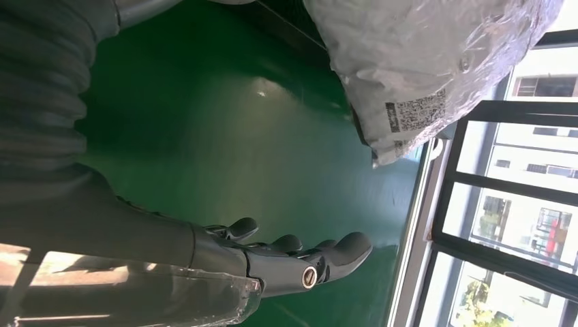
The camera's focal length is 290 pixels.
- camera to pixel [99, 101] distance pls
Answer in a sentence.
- The depth of pixel [99, 101] is 25.2 cm.
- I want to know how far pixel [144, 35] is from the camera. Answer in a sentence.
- Along the camera's viewing axis, pixel [144, 35] is 26.6 cm out.
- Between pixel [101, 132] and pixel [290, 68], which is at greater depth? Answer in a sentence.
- Between pixel [101, 132] and pixel [290, 68], the object deeper in the scene is pixel [290, 68].
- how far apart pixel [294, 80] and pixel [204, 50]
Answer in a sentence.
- The distance of pixel [294, 80] from pixel [204, 50] is about 13.4 cm.
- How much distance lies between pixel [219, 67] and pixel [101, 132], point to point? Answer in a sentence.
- As the crow flies, pixel [219, 67] to pixel [101, 132] is 13.7 cm.
